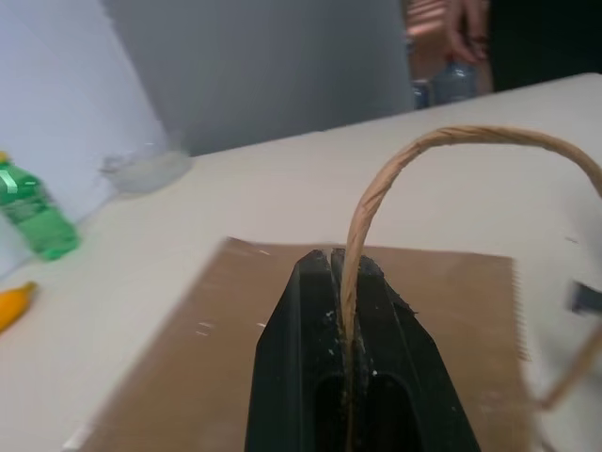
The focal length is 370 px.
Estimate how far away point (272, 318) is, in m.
0.069
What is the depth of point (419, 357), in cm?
6.1
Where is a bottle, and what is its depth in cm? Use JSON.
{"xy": [25, 202], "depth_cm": 48.5}
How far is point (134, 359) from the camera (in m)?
0.286
